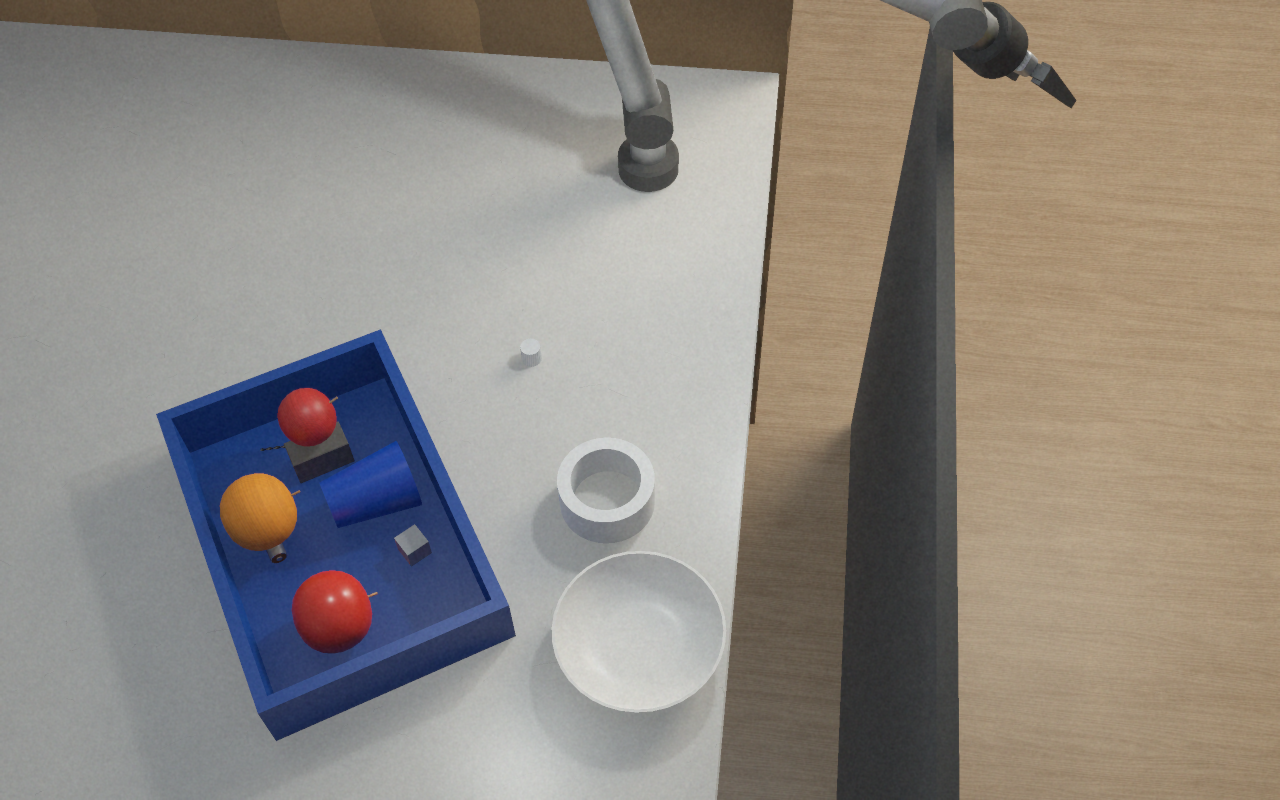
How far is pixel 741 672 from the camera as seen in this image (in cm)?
238.8

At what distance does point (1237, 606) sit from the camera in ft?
7.999

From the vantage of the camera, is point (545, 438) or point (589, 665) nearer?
point (589, 665)

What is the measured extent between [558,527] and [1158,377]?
5.231 feet

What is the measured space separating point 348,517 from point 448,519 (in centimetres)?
11.0

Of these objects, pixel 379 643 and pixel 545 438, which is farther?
pixel 545 438

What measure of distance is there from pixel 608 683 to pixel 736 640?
1.014 metres

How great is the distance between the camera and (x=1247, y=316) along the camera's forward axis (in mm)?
2777

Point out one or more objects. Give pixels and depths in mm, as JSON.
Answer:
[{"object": "block", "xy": [413, 545], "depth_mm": 1501}]

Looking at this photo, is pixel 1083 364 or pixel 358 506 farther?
pixel 1083 364

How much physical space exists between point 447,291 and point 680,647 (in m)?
0.546

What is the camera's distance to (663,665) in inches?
57.01

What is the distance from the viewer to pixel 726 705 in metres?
2.357

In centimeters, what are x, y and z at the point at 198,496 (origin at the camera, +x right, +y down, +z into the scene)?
(-46.5, 10.2, 149.1)

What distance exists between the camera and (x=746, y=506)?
2.564 meters

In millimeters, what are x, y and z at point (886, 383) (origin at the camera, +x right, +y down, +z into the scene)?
(353, -24, 2023)

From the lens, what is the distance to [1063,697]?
235.4 centimetres

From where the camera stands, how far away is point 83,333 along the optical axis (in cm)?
170.0
